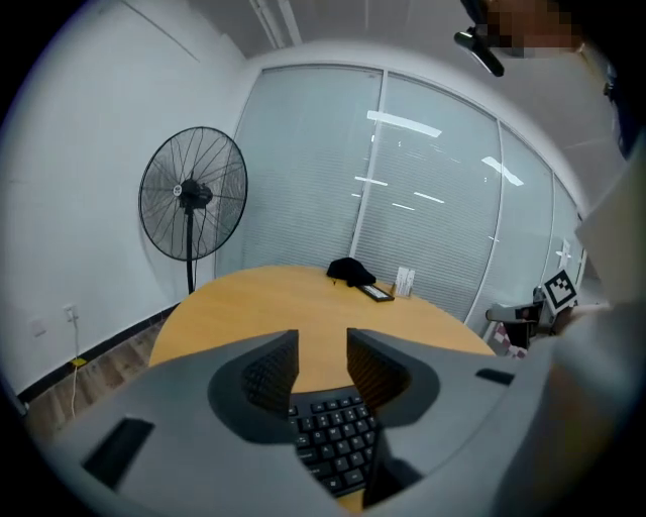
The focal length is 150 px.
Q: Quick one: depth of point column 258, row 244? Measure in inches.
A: 41.4
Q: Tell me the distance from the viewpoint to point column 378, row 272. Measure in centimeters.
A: 98.1
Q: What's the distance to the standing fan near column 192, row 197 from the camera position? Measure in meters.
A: 0.660
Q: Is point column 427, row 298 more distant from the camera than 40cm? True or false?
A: True.
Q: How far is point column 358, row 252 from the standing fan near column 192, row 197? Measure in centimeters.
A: 106.0
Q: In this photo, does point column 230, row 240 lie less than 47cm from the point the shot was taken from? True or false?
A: False.
